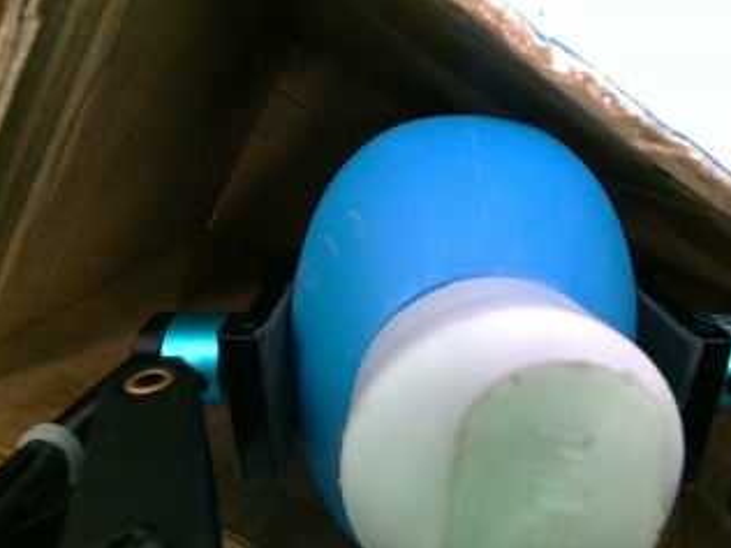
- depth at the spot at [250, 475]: 0.084 meters
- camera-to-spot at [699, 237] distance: 0.089 meters
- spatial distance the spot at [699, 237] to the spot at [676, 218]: 0.006 meters
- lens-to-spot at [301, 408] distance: 0.090 meters
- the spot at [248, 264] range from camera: 0.226 meters
